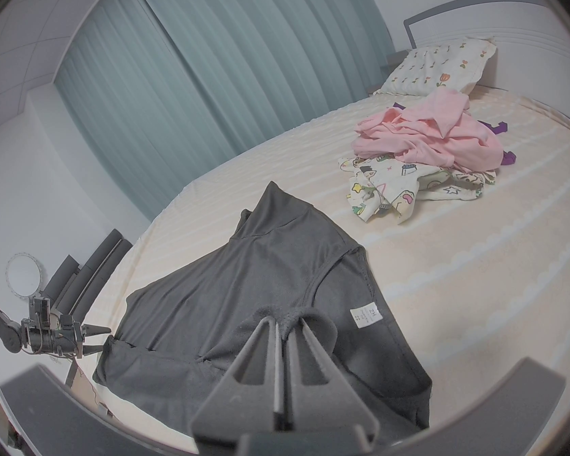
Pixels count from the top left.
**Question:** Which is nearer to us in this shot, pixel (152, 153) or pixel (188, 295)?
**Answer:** pixel (188, 295)

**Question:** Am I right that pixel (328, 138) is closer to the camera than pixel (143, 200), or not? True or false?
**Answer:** true

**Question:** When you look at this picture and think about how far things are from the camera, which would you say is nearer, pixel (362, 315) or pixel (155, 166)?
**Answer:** pixel (362, 315)

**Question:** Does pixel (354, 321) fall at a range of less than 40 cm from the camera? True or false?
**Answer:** true

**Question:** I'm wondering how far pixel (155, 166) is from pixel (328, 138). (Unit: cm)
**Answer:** about 191.1 cm

